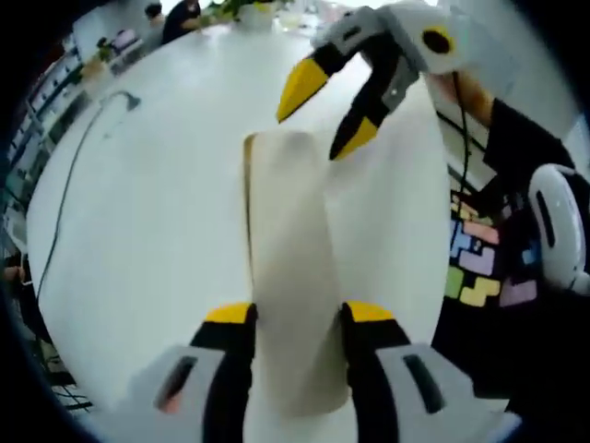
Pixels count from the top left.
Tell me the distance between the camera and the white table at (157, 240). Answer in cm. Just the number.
15.1
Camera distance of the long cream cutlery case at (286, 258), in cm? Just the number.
12.8
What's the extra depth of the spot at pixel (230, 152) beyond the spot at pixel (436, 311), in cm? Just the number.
5.2
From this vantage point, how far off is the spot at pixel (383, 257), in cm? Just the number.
16.5
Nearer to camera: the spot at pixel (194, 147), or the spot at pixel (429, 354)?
spot at pixel (429, 354)
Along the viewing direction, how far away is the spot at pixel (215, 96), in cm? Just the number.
24.7
